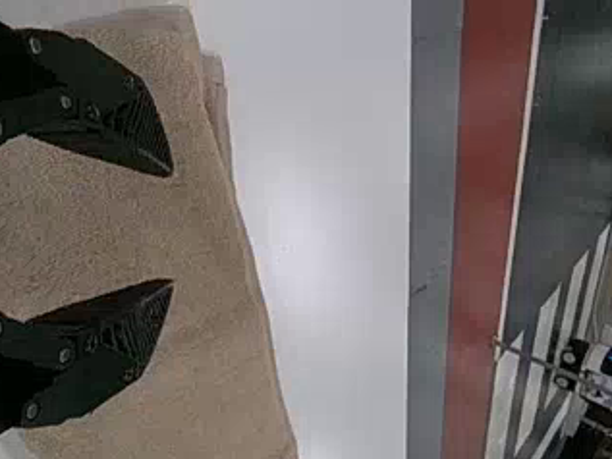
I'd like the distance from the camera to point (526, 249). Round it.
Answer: It's 331 cm away.
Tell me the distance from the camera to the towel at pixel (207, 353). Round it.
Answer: About 30 cm.
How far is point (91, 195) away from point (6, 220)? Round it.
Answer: Just about 4 cm.
